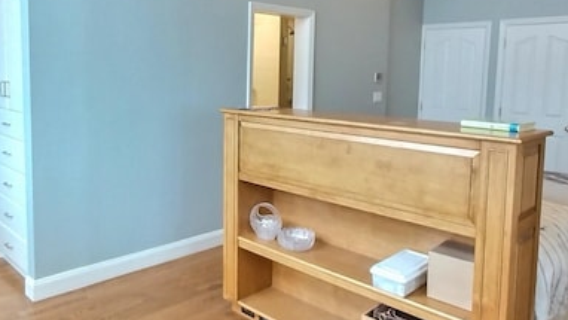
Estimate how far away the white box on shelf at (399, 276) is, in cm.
215.8
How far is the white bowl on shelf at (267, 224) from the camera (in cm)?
284.6
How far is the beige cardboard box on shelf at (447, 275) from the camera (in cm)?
205.1
